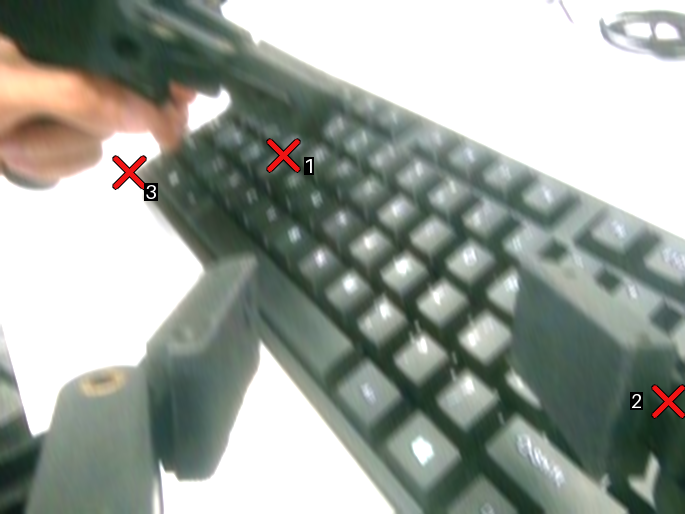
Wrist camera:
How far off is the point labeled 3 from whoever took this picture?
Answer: Approximately 11.7 inches.
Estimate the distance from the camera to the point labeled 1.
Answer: Approximately 9.3 inches.
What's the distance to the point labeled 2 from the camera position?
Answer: Approximately 2.6 inches.
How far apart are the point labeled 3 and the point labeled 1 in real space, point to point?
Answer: Approximately 4.8 inches.
